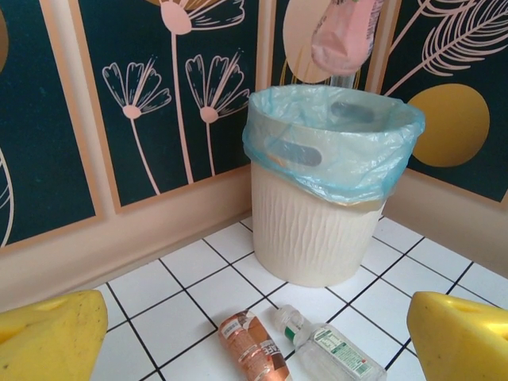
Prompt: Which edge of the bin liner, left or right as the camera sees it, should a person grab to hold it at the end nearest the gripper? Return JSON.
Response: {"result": "left"}

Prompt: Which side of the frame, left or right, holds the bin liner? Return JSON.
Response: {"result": "right"}

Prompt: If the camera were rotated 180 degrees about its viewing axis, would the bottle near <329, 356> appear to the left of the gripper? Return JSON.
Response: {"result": "yes"}

